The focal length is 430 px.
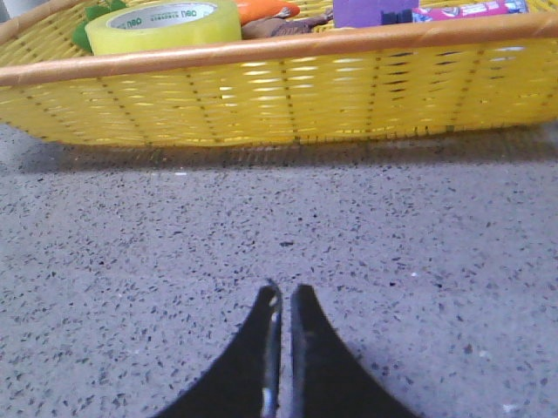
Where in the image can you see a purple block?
(371, 11)

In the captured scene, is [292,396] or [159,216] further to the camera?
[159,216]

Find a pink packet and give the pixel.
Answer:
(472,11)

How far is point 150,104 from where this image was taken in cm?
22.6

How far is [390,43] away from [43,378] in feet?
0.605

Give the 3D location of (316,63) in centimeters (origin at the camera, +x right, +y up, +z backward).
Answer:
(1.5, 6.1, -19.0)

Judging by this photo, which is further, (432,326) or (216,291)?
(216,291)

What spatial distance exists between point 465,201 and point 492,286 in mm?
52

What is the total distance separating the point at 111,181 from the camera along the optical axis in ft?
0.826

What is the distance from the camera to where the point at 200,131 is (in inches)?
9.63

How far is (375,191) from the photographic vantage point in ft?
0.719

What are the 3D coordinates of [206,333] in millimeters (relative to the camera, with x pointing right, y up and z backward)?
(-29, -51, -162)

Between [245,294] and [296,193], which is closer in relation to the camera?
[245,294]

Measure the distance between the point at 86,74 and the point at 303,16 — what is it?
27.0 cm

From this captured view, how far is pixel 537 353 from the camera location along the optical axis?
0.143 m

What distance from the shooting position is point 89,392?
148mm

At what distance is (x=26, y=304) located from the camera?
7.21 inches

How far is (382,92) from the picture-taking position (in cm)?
20.6

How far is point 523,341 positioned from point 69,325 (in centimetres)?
16.9

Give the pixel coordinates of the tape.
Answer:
(164,23)

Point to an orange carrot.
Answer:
[266,11]
